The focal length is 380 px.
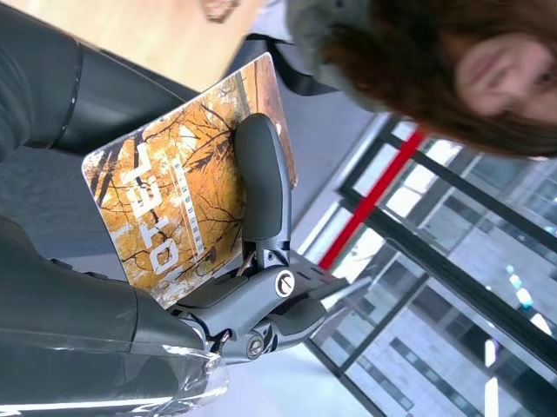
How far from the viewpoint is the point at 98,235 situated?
162.8cm

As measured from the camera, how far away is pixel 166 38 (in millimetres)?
491

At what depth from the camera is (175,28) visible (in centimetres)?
49.0

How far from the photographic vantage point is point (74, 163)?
1315mm

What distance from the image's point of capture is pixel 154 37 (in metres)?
0.477

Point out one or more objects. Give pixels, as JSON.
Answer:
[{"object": "card", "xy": [174, 200]}]

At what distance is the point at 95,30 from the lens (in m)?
0.416

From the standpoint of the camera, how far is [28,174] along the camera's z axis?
3.999 ft
